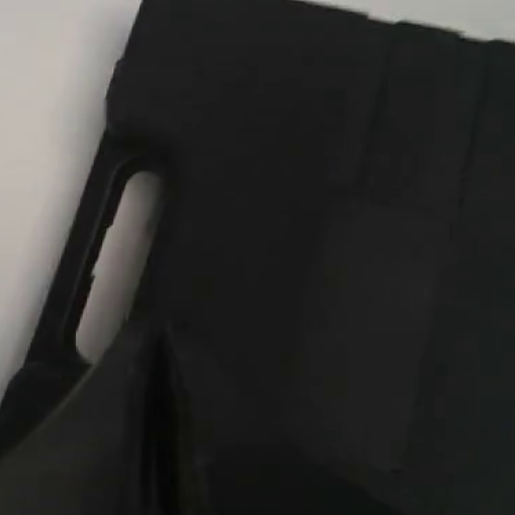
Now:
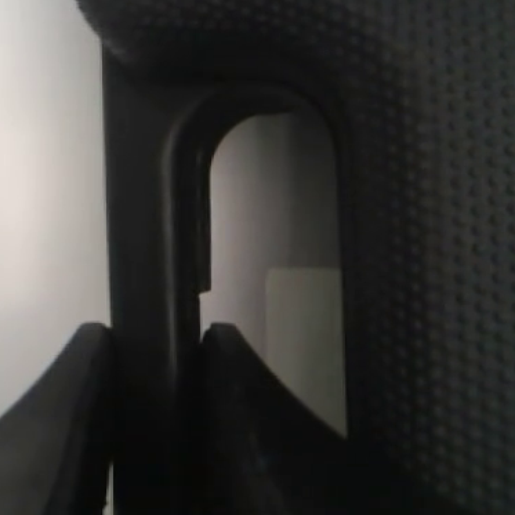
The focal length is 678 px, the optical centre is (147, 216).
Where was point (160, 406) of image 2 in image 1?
on the gripper
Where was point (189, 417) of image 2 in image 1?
on the gripper
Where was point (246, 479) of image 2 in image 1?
on the gripper
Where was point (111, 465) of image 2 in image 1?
on the gripper
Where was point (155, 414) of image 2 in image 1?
on the gripper
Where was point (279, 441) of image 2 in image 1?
on the gripper
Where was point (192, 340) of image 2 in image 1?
on the gripper
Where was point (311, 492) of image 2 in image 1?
on the gripper
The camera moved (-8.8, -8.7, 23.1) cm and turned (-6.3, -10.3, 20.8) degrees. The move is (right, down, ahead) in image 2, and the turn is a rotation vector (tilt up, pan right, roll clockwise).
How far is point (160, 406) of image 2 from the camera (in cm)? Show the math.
Match in image 1: it moves with the camera, so can't triangulate
Depth by eye ≈ 10.2 cm
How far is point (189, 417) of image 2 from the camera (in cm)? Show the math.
Match in image 1: it moves with the camera, so can't triangulate
Depth by eye ≈ 8.3 cm
